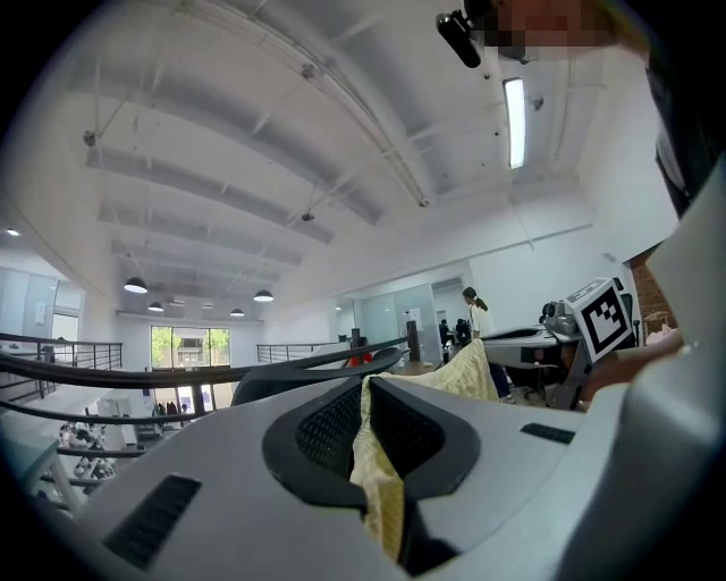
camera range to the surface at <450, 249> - 2.83 metres.
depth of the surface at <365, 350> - 1.88 metres.
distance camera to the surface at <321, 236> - 4.41 metres.
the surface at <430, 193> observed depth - 2.72 metres.
